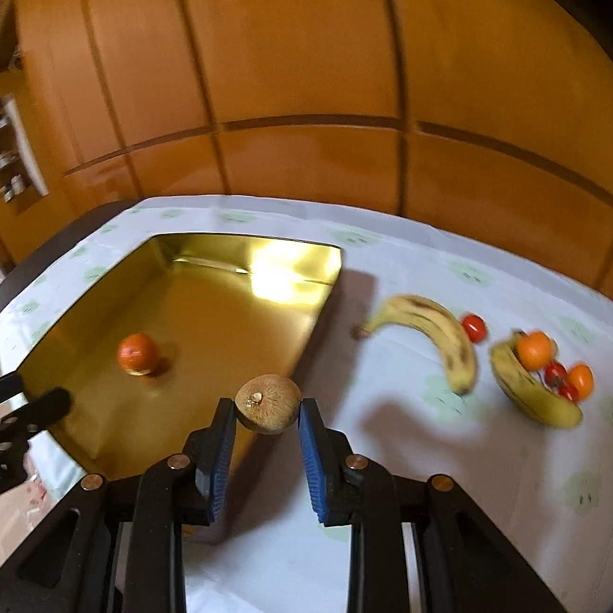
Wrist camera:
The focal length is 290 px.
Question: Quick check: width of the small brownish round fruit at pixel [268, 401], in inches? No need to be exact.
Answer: roughly 1 inch

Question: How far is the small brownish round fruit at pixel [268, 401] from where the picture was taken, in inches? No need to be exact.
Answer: That's 4 inches.

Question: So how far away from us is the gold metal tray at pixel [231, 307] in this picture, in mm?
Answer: About 314 millimeters from the camera.

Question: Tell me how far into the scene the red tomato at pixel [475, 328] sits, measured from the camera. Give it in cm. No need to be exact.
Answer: It's 23 centimeters away.

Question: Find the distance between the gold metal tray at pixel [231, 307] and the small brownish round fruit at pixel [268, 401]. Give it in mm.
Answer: Close to 211 millimeters.

